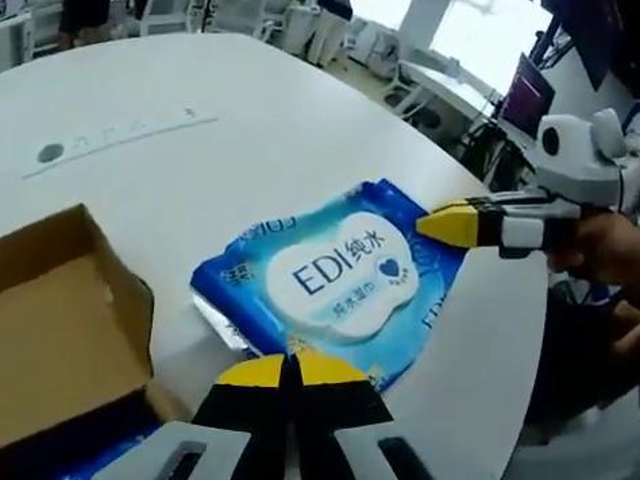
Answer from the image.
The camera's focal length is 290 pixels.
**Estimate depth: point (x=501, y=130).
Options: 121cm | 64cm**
64cm

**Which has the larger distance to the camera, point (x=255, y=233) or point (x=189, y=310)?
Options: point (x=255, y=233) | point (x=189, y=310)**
point (x=189, y=310)

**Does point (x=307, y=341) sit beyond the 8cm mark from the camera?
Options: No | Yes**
Yes

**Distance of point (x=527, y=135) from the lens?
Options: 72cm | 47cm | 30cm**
72cm

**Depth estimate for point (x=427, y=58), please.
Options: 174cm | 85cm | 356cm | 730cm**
356cm

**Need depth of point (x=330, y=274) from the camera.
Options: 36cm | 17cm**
17cm

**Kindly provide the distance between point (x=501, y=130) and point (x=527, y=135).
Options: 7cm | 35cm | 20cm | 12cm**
20cm

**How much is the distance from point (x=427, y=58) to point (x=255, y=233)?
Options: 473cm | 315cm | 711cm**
473cm

